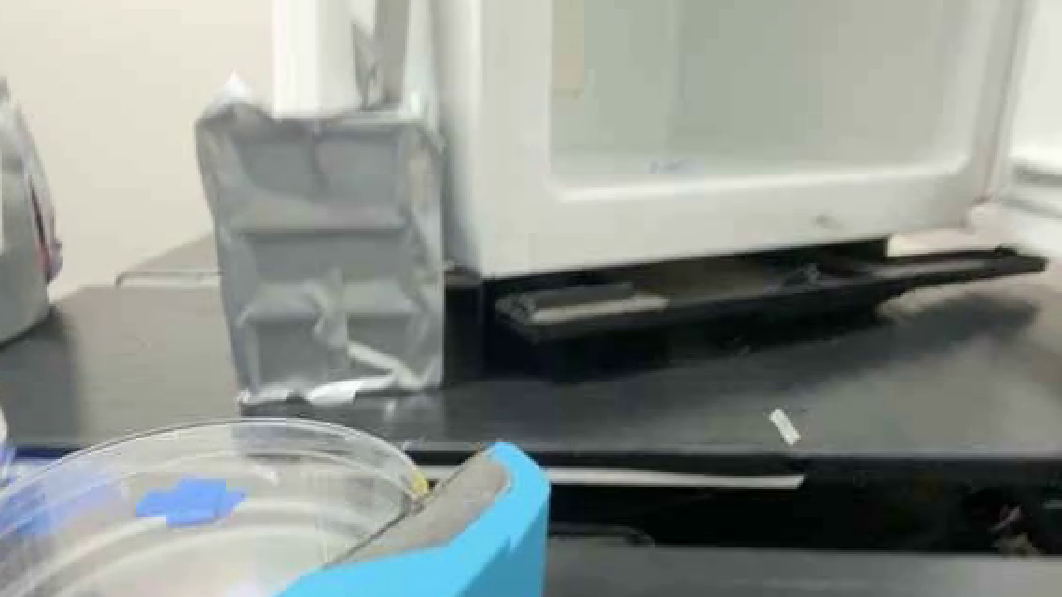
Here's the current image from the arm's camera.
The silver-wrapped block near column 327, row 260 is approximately 8.9 centimeters in width.
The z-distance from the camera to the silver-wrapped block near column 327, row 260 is 32.6 centimeters.
